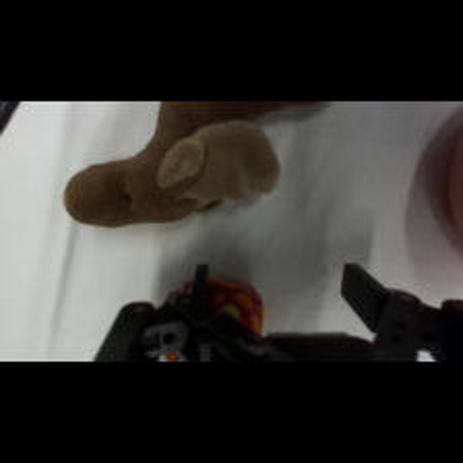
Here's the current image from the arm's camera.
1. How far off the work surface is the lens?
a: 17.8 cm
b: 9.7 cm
a: 17.8 cm
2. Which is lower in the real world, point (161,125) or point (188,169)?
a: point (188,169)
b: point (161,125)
b: point (161,125)
